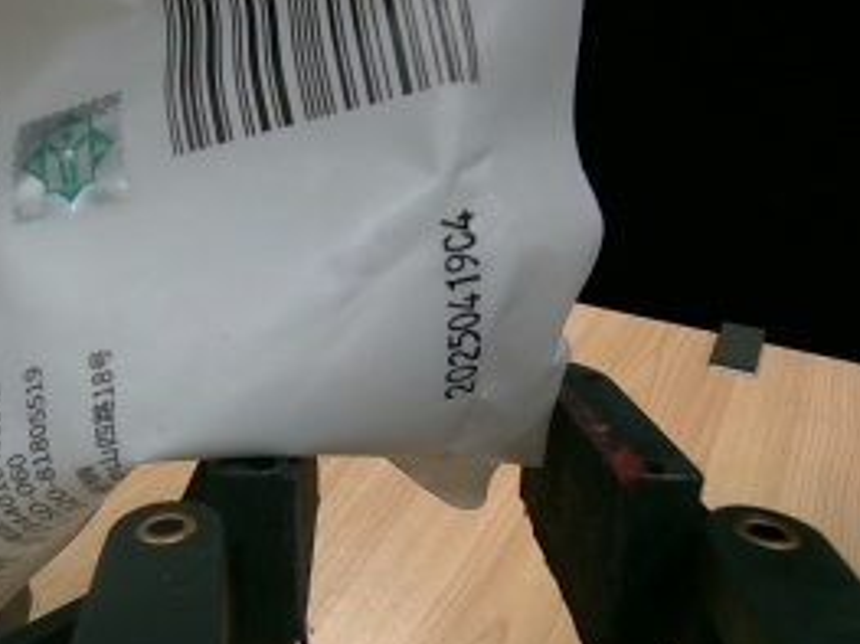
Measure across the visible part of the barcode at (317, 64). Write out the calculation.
Actual size ~ 3.1 cm
Edge pixels: (167, 68), (474, 60)
Size in the image = sqrt((474 - 167)**2 + (68 - 60)**2) = 307 px
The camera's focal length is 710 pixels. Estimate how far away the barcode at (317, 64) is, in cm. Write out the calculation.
Distance from the camera = focal length * actual size / size in the image = 710 * 3.1 / 307 = 7.2 cm
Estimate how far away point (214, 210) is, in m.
0.071
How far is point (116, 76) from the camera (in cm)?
7.3
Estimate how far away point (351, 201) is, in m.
0.068
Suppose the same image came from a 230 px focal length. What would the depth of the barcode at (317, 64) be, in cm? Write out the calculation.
Distance from the camera = focal length * actual size / size in the image = 230 * 3.1 / 307 = 2.3 cm
